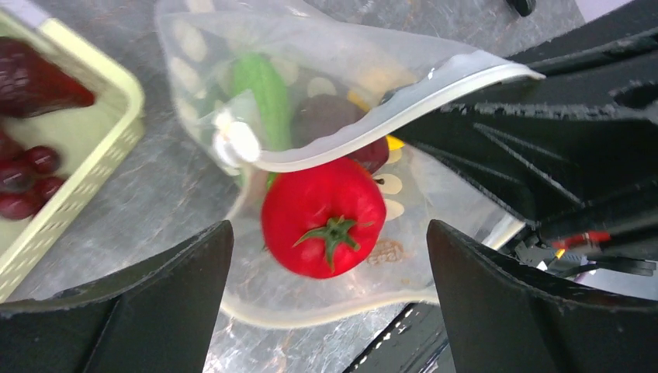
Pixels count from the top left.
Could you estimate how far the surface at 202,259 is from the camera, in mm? Approximately 114 mm
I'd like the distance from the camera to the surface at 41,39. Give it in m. Approximately 0.205 m
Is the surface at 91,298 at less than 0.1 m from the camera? Yes
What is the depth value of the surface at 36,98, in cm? Approximately 21.9 cm
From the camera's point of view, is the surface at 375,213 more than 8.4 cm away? Yes
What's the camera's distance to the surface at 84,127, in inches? Approximately 10.1 in
